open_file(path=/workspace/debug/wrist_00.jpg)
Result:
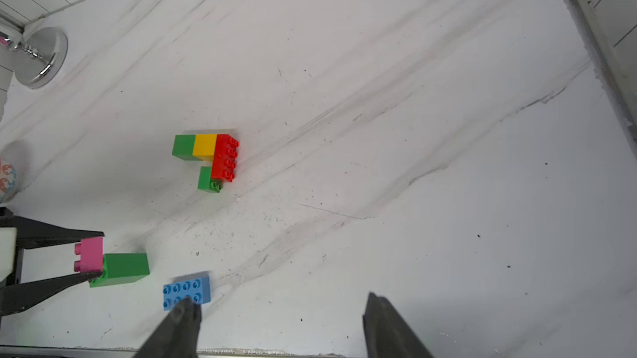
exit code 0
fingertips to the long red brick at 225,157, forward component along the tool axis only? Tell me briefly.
32.0 cm.
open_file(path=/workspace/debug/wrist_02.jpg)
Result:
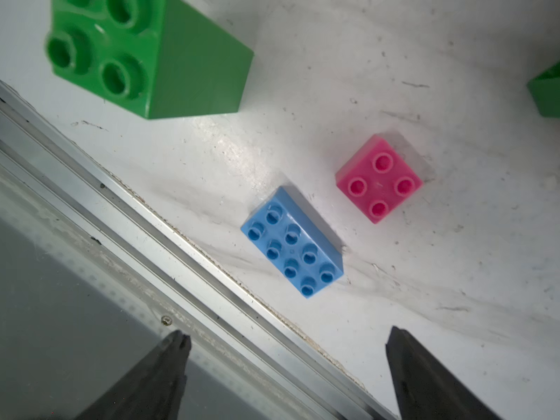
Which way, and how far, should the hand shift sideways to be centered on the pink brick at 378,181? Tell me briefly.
Estimate: 4.6 cm right.
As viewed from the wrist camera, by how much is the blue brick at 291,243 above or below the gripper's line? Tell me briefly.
Should be 0.9 cm up.
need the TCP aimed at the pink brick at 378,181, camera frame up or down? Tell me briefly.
I'd say up.
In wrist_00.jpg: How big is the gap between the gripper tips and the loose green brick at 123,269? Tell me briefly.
approx 40.7 cm
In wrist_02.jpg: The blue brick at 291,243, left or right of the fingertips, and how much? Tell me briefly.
About 0.1 cm right.
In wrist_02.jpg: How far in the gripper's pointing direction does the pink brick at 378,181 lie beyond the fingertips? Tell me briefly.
Approx. 5.3 cm.
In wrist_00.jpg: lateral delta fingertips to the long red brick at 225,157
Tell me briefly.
Maybe 8.9 cm left.
